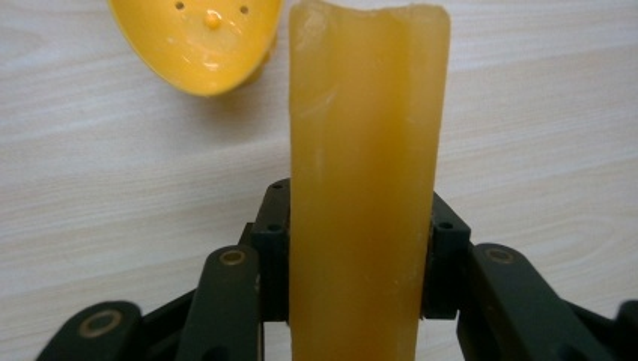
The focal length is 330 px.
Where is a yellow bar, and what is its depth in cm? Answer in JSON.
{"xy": [369, 56], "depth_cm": 6.2}
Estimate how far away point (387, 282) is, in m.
0.07
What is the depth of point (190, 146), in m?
0.19
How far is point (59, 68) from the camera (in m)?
0.18
